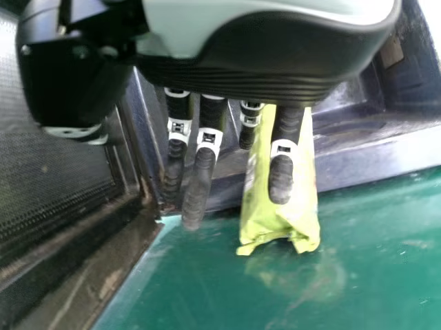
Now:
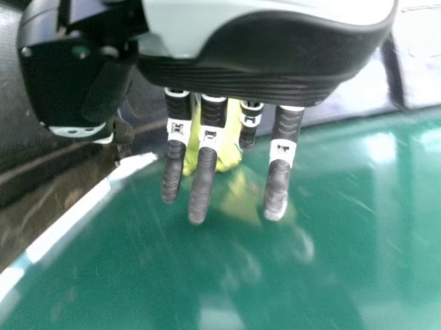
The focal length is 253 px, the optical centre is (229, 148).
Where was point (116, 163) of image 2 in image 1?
[159, 224]
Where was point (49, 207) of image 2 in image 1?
[81, 308]
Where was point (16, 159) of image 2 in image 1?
[28, 240]
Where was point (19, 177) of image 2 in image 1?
[35, 270]
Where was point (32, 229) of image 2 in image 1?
out of view
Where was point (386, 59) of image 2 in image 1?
out of view
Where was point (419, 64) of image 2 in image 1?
out of view
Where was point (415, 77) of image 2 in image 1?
out of view
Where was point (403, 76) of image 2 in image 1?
out of view
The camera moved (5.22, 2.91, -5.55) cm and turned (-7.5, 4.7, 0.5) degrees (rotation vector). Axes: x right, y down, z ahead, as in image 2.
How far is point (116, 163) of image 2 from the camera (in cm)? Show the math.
In image 1: (159, 224)
Lens distortion: too large to triangulate
Estimated depth ≈ 31.9 cm
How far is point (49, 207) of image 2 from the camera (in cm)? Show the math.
In image 1: (81, 308)
Lens distortion: too large to triangulate
Estimated depth ≈ 16.9 cm
